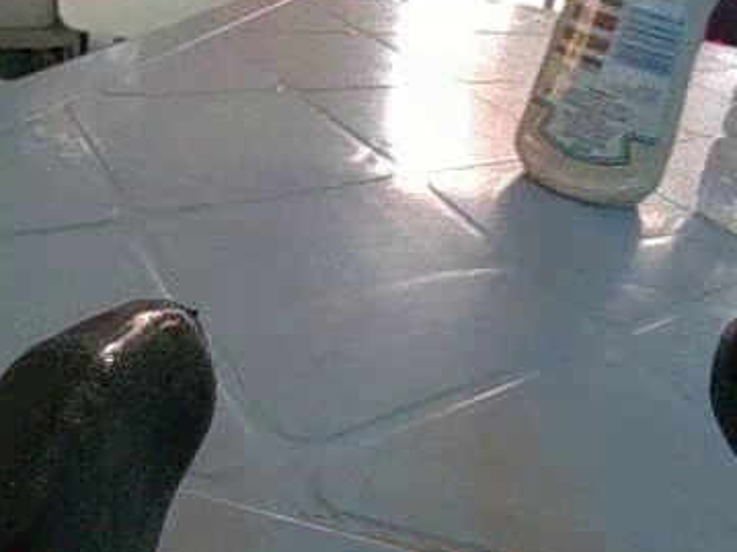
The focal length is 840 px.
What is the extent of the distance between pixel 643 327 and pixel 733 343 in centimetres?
14.4

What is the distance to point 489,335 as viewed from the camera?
0.216 metres

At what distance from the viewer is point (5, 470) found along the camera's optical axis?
6.4 centimetres

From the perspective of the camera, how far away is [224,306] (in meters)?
0.206

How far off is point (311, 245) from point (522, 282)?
0.209 feet

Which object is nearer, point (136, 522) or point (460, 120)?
point (136, 522)

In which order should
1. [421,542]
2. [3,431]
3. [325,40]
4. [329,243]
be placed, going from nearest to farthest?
[3,431]
[421,542]
[329,243]
[325,40]

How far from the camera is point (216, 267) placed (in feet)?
0.730

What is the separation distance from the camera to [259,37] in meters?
0.463

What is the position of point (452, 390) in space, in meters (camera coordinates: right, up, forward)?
(0.019, -0.026, 0.190)

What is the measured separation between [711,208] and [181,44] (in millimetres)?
264

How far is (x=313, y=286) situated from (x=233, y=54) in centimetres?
23.5

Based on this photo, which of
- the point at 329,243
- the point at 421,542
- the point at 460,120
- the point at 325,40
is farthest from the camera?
the point at 325,40

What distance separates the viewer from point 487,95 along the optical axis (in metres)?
0.437

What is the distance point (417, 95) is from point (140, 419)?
13.77 inches

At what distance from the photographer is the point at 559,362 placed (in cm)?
21.0

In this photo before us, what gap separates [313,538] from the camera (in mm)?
144

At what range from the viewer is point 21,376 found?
2.96 inches

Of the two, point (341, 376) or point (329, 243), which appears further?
point (329, 243)

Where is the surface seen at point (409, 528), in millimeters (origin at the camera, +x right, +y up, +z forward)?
(8, -46, 149)

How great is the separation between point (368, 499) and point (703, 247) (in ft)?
0.644

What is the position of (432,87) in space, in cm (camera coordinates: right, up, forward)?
(3.3, 9.8, 43.5)

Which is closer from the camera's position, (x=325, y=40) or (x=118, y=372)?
(x=118, y=372)
